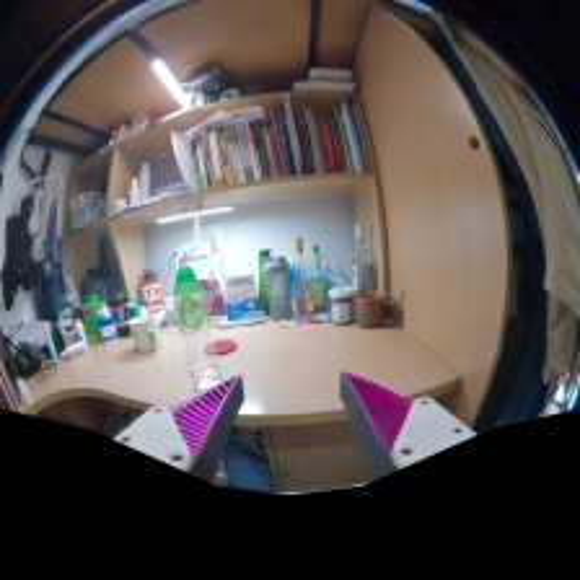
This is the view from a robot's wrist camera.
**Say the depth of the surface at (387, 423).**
approximately 8.4 cm

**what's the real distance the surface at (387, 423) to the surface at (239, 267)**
approximately 100.4 cm

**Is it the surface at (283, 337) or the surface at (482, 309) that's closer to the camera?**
the surface at (482, 309)

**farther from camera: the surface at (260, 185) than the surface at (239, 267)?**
no

